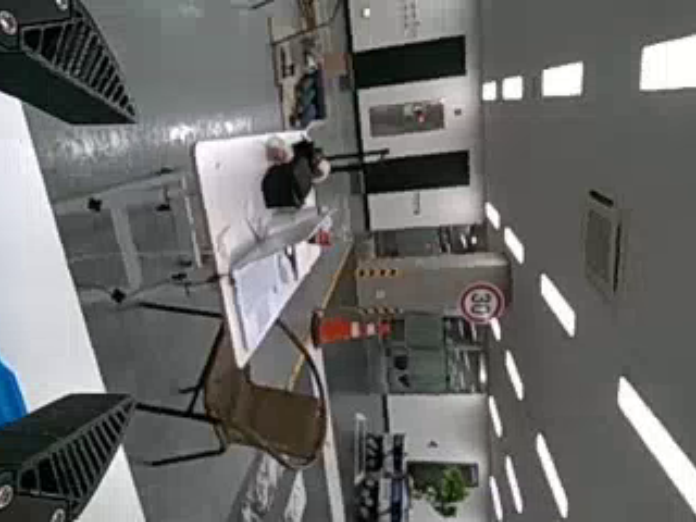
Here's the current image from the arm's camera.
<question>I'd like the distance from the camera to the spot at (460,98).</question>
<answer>931.1 centimetres</answer>
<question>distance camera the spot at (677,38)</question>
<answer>293.4 centimetres</answer>
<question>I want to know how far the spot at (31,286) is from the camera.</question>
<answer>49.7 centimetres</answer>
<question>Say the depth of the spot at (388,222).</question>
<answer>1052.6 centimetres</answer>
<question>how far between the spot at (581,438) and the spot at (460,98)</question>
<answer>656.2 centimetres</answer>
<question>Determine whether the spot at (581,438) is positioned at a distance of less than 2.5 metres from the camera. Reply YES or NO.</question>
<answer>NO</answer>
